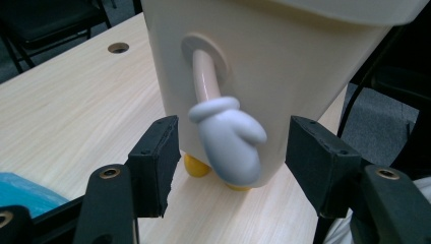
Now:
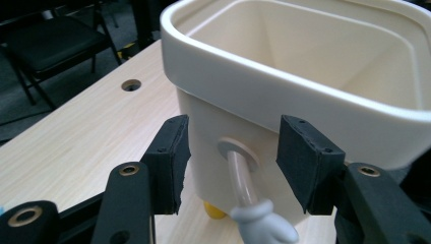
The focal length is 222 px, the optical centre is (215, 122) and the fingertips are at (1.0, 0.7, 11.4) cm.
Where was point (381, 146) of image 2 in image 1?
out of view
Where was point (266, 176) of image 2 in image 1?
[238, 86]
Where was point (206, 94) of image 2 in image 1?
out of view
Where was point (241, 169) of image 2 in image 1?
[205, 66]
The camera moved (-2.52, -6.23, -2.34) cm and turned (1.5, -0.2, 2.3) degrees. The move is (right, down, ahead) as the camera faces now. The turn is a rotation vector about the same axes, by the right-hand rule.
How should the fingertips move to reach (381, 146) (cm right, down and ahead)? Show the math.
Same point in image 1: out of view, so can't triangulate
Depth: about 10.2 cm
Right of the camera: about 7.8 cm
Down from the camera: about 1.2 cm
From the fingertips = (right, down, depth) - fingertips = (7.8, 1.2, 10.2) - (1.0, 0.7, 11.4) = (6.8, 0.5, -1.2) cm
Would the fingertips close on that exact spot? no
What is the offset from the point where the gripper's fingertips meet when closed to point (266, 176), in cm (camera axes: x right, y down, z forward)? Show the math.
Same point in image 1: (238, 86)
Lens distortion: small
With the camera's turn undone = (238, 86) rotated by (-1.5, 0.2, -2.3) degrees = (237, 91)
Parallax in y = 91 - 176 = -85 px
Pixels from centre = 91 - 122 = -31 px
Depth = (focal length * move down - pixels from centre * move ahead) / parallax = (222 * (-6.23) - (-31) * (-2.34)) / (-85) = (-1383.06 - 72.54) / (-85) = -1455.6 / (-85) = 17.1 cm
Right of the camera = (x - centre x) * depth / focal length = (266 - 215) * 17.1 / 222 = 3.9 cm
Down from the camera = (y - centre y) * depth / focal length = (176 - 122) * 17.1 / 222 = 4.2 cm
From the fingertips = (right, down, depth) - fingertips = (3.9, 4.2, 17.1) - (1.0, 0.7, 11.4) = (2.9, 3.5, 5.7) cm
Would the fingertips close on that exact spot? no
